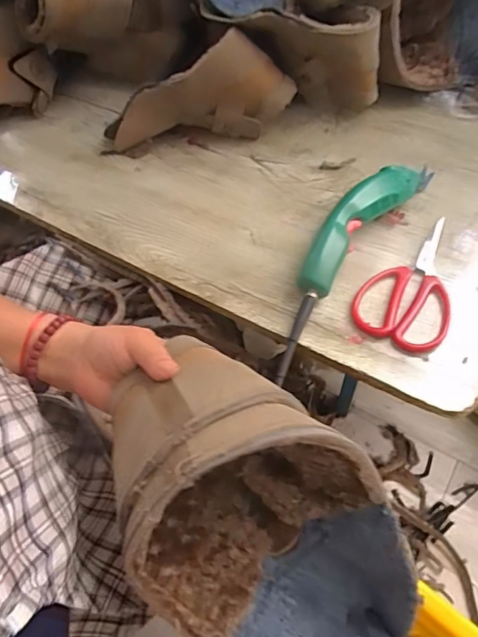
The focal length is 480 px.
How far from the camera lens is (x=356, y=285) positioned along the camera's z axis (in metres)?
0.520

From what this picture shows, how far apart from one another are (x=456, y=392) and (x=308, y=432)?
0.220m

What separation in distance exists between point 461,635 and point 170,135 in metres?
0.696

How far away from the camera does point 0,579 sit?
230 millimetres

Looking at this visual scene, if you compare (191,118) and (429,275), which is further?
(191,118)

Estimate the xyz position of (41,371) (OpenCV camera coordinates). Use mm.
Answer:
(-165, 45, 409)

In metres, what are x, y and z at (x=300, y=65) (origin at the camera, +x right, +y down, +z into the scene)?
(0.082, -0.334, 0.636)

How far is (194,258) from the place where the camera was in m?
0.560

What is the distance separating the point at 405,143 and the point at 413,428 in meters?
0.573

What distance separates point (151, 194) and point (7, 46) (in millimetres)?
281

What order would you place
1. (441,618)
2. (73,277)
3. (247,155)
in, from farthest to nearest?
(247,155) > (73,277) > (441,618)

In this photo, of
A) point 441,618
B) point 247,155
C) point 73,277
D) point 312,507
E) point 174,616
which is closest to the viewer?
point 174,616

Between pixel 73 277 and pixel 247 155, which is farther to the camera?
pixel 247 155

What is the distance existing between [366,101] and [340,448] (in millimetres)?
537

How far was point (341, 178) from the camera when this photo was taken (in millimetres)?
620

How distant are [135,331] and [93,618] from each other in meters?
0.235

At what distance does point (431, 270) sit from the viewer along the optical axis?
521 mm

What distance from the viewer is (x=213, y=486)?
0.381m

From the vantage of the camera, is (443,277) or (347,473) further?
(443,277)

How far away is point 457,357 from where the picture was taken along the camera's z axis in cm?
46.2

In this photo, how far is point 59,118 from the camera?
741 mm

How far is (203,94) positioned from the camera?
0.604 m

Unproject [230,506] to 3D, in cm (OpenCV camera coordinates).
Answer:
(-0.6, 15.0, 37.7)
